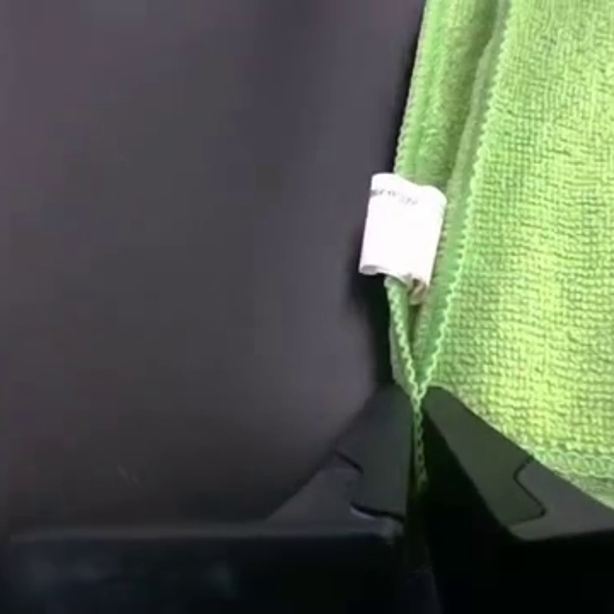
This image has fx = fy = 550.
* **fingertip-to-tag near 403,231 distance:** 36 millimeters
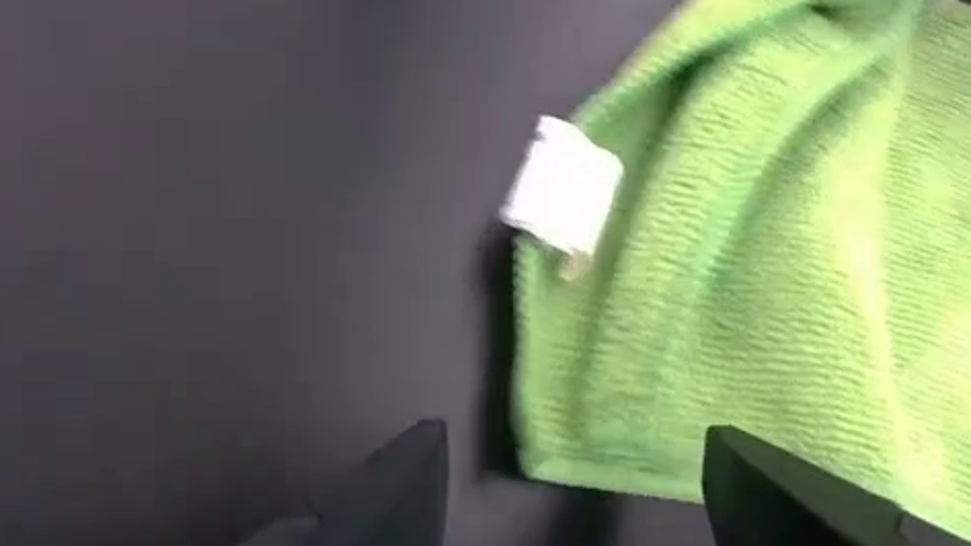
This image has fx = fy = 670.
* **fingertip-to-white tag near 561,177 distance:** 50 millimeters
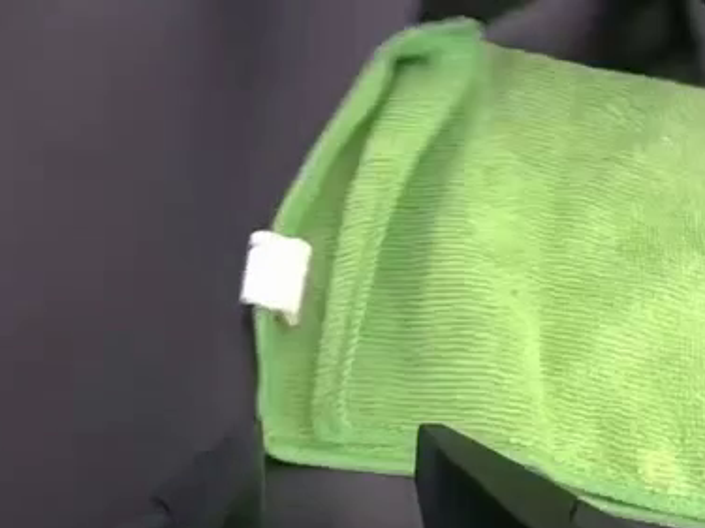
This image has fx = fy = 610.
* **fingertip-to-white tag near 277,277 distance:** 82 millimeters
